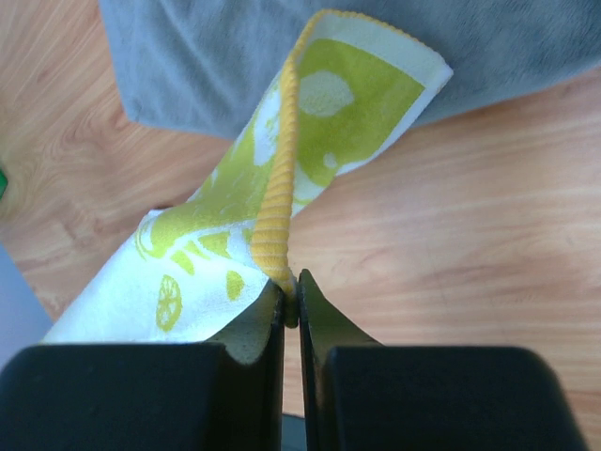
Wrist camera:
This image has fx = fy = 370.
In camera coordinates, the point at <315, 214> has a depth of 271 mm.
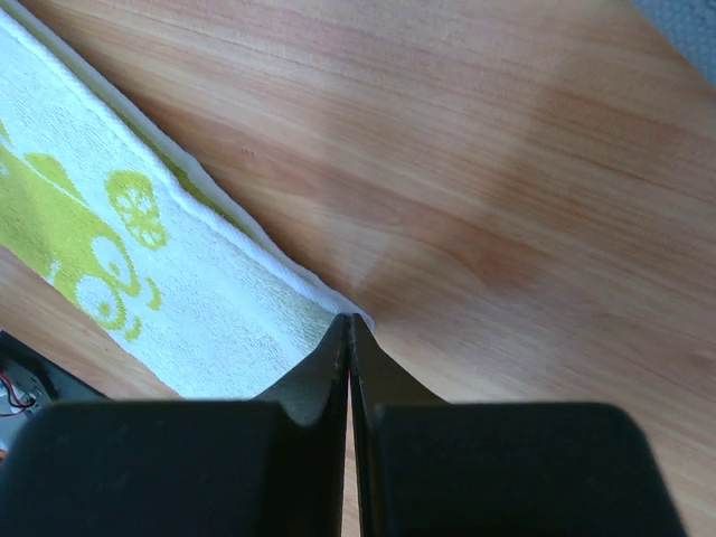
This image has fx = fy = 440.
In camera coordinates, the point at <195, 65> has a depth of 120 mm.
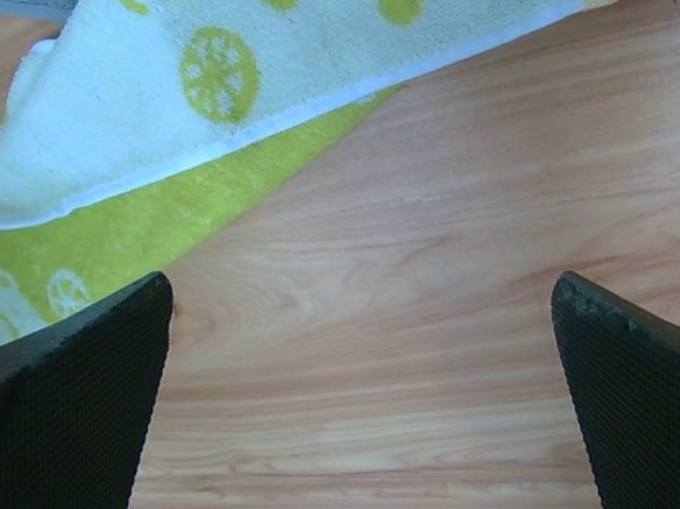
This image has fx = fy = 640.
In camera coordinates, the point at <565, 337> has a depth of 139 mm.
